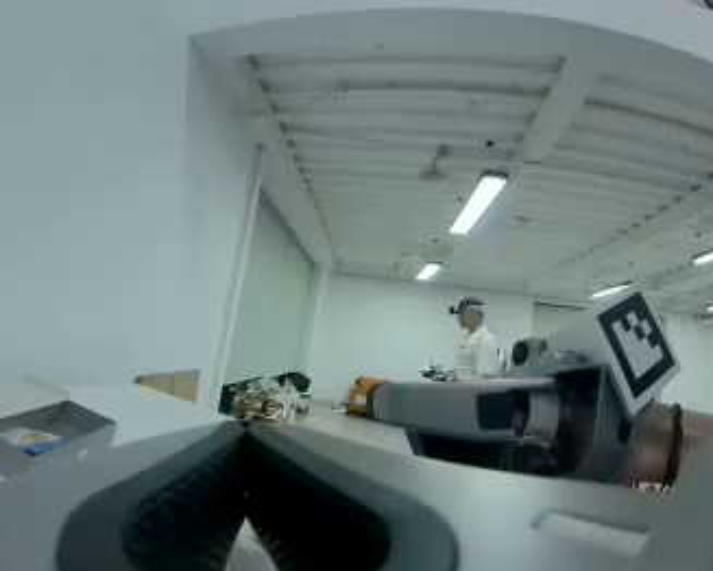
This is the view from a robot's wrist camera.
How far is the point at [79, 203] from where the picture was taken? Use meters. Number only. Answer: 0.76
Compute the norm of the vector from the point at [325, 221] to the point at [64, 186]. Use meters. Number only. Answer: 3.33
Quick one: depth of the point at [199, 177]? Use meters. Number only. Answer: 1.46
